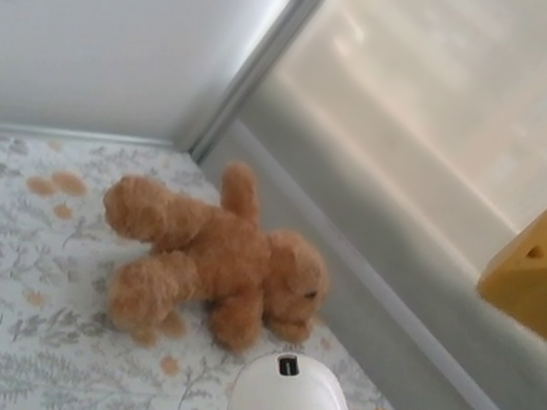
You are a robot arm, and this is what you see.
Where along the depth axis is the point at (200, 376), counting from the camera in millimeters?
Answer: 539 mm
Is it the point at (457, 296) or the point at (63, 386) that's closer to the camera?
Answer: the point at (63, 386)
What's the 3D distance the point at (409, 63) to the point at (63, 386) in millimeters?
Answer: 623 mm
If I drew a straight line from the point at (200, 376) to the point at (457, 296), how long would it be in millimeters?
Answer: 416 mm
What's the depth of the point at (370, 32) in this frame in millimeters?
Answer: 837 mm
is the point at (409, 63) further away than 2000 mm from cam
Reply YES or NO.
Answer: NO
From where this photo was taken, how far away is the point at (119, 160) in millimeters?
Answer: 749 mm
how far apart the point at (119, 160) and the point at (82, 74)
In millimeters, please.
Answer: 115 mm
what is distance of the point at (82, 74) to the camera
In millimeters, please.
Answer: 727 mm
